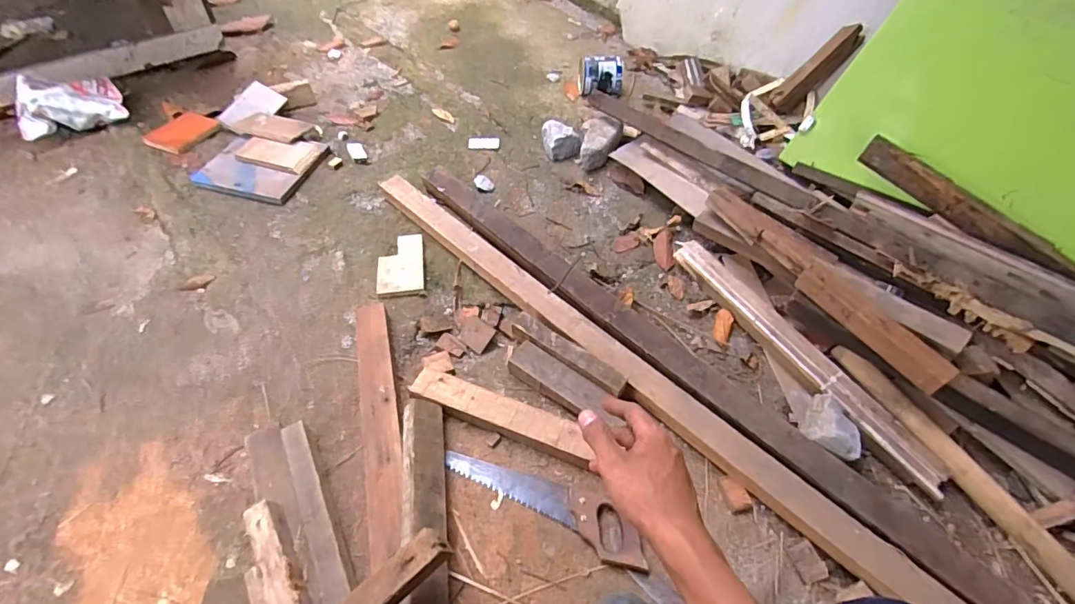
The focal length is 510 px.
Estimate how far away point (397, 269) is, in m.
1.168
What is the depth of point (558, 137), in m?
1.401
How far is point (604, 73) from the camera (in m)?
1.573
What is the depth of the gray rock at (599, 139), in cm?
144.2
